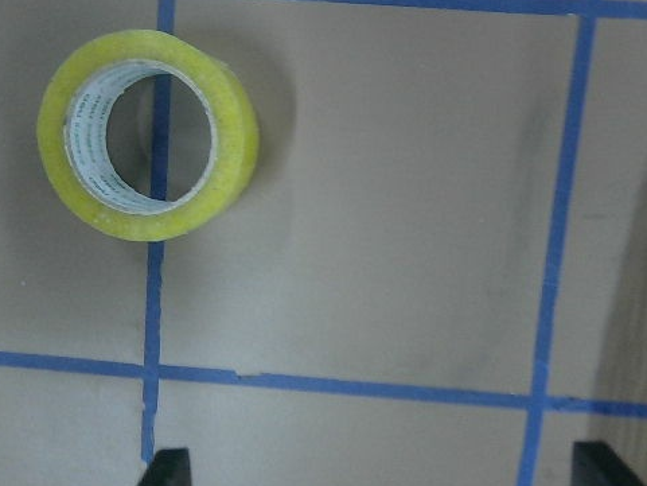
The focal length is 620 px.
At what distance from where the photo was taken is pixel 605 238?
0.37m

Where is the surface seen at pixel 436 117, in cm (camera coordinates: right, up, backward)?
(6.6, 7.3, -36.3)

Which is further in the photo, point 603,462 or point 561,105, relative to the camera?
point 561,105

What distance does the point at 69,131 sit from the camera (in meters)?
0.33

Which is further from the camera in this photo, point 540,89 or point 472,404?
point 472,404

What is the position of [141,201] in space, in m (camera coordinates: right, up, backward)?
(-0.105, 0.024, -0.363)

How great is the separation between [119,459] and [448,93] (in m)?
0.31

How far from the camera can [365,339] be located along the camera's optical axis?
0.39m

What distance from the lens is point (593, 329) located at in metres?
0.38

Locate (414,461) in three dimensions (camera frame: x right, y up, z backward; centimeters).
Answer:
(5.8, -13.8, -39.6)

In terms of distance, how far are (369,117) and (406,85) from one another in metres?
0.03

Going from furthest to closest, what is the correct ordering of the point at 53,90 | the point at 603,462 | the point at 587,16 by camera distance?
the point at 587,16, the point at 53,90, the point at 603,462

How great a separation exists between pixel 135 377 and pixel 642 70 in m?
0.36

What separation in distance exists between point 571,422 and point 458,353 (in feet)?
0.27

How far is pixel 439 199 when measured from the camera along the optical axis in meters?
0.37

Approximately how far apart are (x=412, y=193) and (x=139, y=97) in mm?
173

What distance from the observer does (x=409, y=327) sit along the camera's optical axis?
15.09 inches

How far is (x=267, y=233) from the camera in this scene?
14.99 inches

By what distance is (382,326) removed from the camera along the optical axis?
38.4 cm

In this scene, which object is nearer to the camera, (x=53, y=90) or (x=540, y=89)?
(x=53, y=90)

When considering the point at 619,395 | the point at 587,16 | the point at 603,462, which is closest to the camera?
the point at 603,462

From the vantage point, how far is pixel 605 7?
34.7 cm

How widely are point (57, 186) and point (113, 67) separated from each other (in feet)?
0.23
